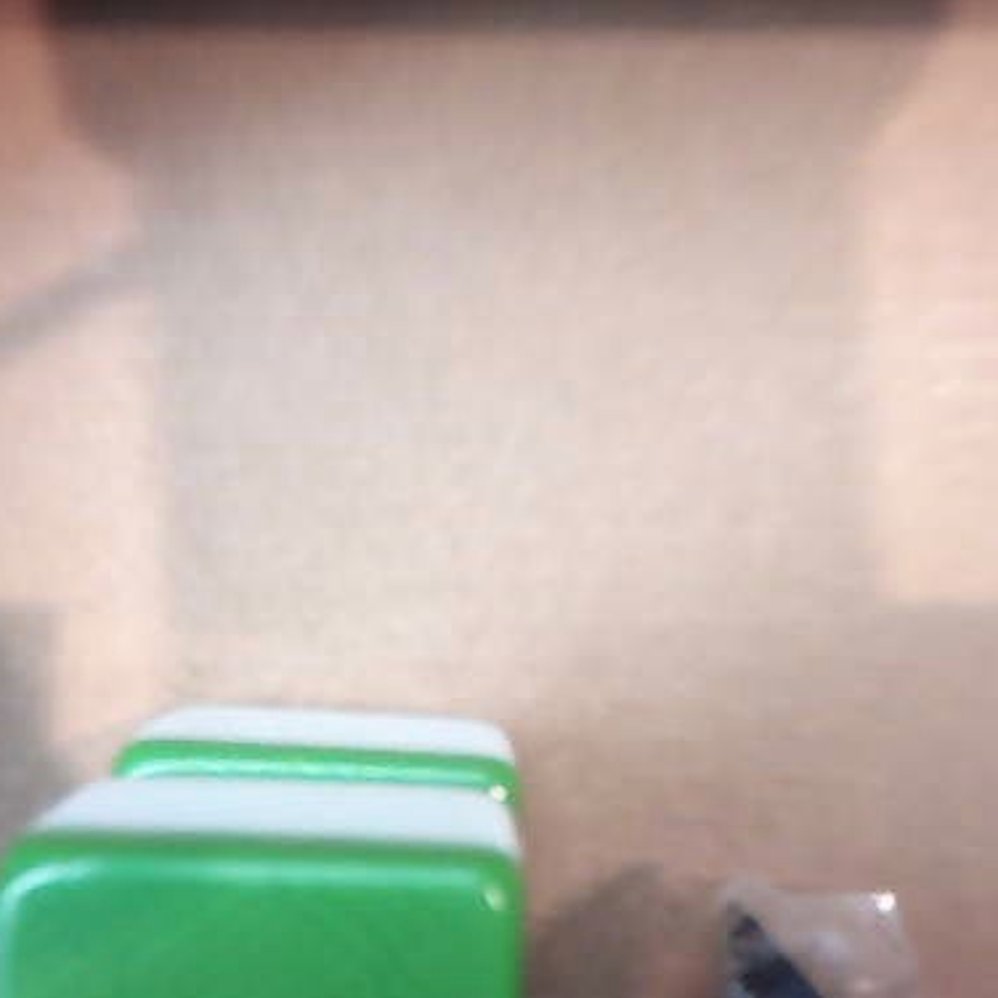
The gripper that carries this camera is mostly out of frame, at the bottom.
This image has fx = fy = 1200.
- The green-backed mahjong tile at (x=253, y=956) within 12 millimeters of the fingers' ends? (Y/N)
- N.
